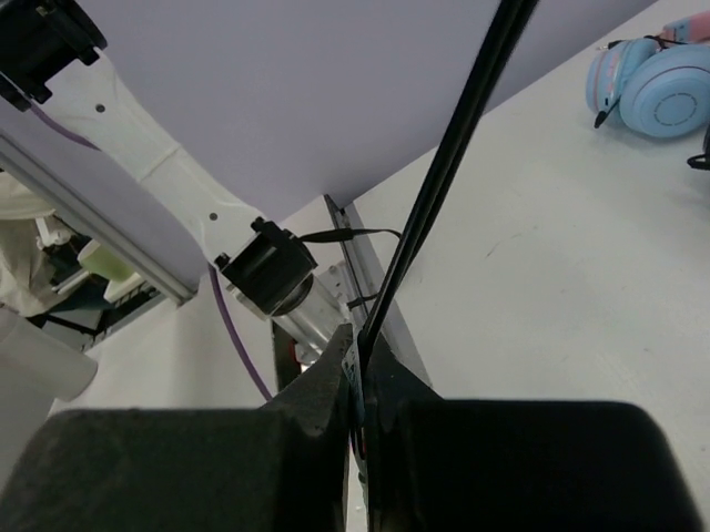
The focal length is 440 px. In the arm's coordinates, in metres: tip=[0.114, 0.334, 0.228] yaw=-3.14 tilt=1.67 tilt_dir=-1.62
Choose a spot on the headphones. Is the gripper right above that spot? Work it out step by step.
Headphones: pixel (649, 82)
Where the gripper would land: below the image
Offset right in the image: about 0.228 m
Offset up in the image: about 0.327 m
Image right, in the arm's axes = (cos(yaw), sin(yaw)) = (cos(-3.14), sin(-3.14)) = (-1.000, -0.002)
Image up, in the arm's axes = (-sin(yaw), cos(yaw)) = (0.002, -1.000)
Move = offset right * image right + offset up * image up = 0.228 * (-1.000, -0.002) + 0.327 * (0.002, -1.000) = (-0.227, -0.327) m
Goal = tip + move = (0.114, 0.334) + (-0.227, -0.327) = (-0.113, 0.007) m
Distance to move = sqrt((-0.227)^2 + (-0.327)^2) = 0.398 m
Lined up (within 0.02 m)? 0.398 >= 0.02, so no
